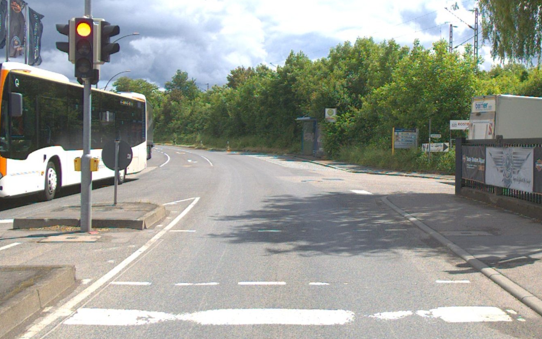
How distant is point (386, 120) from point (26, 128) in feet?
85.3

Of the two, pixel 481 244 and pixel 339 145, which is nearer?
pixel 481 244

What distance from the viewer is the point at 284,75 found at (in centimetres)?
6150

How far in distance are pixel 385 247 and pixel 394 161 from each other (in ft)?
86.4

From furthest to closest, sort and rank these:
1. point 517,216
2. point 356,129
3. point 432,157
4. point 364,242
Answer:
1. point 356,129
2. point 432,157
3. point 517,216
4. point 364,242

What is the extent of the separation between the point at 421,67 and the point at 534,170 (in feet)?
75.6

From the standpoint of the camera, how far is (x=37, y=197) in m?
15.8

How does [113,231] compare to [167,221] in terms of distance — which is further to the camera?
[167,221]

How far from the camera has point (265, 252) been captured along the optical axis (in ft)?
28.8

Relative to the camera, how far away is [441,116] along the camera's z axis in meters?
35.2

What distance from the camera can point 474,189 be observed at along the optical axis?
1570 cm

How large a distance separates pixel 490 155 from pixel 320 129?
31.2 m

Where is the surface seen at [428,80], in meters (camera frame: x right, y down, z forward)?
(8.61, -4.61, 35.27)

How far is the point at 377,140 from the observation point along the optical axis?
135ft

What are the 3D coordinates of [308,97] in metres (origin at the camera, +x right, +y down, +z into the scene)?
(3.13, -5.79, 55.22)

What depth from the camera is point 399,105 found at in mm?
37145

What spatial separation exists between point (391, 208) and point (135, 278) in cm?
767

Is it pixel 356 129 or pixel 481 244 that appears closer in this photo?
pixel 481 244

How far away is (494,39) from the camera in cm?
1885

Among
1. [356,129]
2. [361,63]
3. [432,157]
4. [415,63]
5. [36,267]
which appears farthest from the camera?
[361,63]

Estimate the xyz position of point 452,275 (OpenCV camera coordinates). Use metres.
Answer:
(2.01, 1.13, 7.24)

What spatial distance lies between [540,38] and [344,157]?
22.8 metres

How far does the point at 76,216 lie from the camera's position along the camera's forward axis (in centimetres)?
1116
